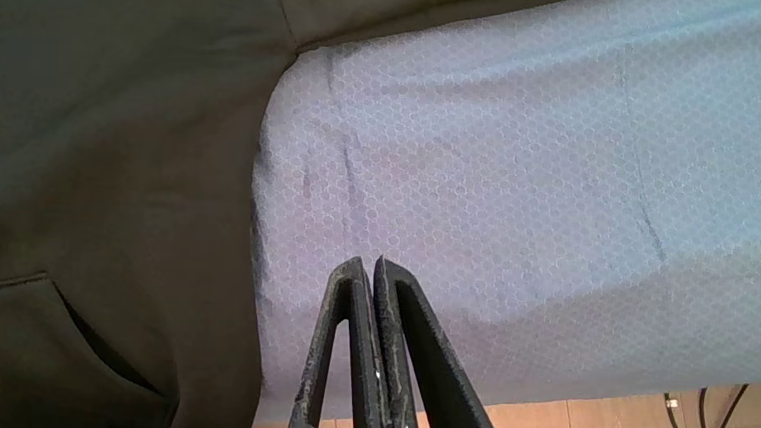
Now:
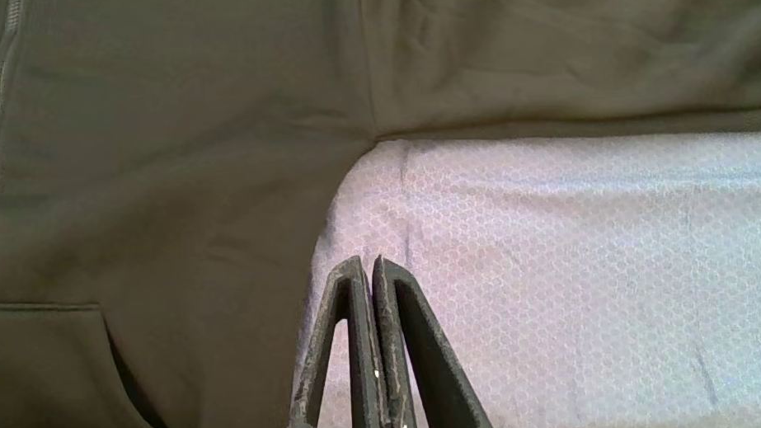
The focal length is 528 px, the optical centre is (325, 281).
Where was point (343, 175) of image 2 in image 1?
[268, 95]
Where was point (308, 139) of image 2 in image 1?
[225, 62]
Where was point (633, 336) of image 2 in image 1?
[580, 208]
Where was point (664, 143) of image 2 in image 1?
[592, 4]
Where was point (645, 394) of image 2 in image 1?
[597, 263]
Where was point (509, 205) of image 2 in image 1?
[442, 97]
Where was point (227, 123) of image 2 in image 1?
[136, 60]
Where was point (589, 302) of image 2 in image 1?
[534, 182]
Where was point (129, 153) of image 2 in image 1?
[41, 111]
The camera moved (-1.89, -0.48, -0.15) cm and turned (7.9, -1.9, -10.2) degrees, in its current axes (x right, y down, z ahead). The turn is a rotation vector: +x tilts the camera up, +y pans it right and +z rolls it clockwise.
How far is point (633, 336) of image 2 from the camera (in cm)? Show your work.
In image 1: (580, 208)
Lens distortion: small
Corrected for the turn = (580, 208) rotated by (-7.9, 1.9, 10.2) degrees = (603, 329)
Shift in x = 603 - 633 = -30 px
Pixels from centre = 603 - 325 = 278 px
Depth = (focal length × move right - pixels from centre × move ahead) / shift = (528 × (-1.89) - 278 × (-0.15)) / (-30) = (-997.92 - (-41.7)) / (-30) = -956.22 / (-30) = 31.9 cm
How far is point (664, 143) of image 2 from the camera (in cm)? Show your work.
In image 1: (592, 4)
Lens distortion: small
Corrected for the turn = (592, 4) rotated by (-7.9, 1.9, 10.2) degrees = (636, 137)
Shift in x = 636 - 664 = -28 px
Pixels from centre = 636 - 325 = 311 px
Depth = (focal length × move right - pixels from centre × move ahead) / shift = (528 × (-1.89) - 311 × (-0.15)) / (-28) = (-997.92 - (-46.65)) / (-28) = -951.27 / (-28) = 34.0 cm
